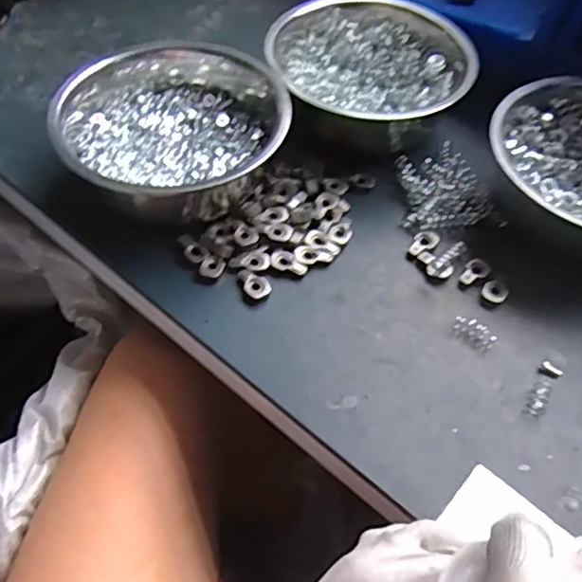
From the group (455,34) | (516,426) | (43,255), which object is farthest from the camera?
(43,255)

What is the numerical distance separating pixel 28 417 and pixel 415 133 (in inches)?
16.12

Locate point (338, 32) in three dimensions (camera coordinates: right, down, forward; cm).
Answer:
(4.5, -24.5, 57.4)

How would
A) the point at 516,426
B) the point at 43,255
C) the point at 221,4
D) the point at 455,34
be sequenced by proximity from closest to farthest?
the point at 516,426 → the point at 455,34 → the point at 43,255 → the point at 221,4

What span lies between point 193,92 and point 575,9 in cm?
33.8

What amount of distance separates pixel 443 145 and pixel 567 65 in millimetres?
147

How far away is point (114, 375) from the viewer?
519mm

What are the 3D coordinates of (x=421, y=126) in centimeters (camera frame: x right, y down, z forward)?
(11.5, -14.6, 53.8)

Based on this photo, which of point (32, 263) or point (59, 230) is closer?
point (59, 230)

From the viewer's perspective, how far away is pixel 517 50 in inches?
21.10

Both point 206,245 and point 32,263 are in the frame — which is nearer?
point 206,245

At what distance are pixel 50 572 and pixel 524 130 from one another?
504 millimetres

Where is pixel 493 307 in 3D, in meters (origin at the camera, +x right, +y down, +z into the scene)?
(0.155, 0.013, 0.469)

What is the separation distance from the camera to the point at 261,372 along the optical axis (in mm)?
432

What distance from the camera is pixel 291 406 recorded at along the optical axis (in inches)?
16.49

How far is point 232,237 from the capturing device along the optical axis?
0.480m

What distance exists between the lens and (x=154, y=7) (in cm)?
66.3

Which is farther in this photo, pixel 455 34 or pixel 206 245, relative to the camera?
pixel 455 34

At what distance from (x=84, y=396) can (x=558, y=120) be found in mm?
469

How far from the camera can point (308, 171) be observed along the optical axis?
524mm

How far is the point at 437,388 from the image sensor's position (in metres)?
0.424

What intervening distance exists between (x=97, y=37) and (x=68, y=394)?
14.36 inches

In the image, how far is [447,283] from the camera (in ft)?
1.569
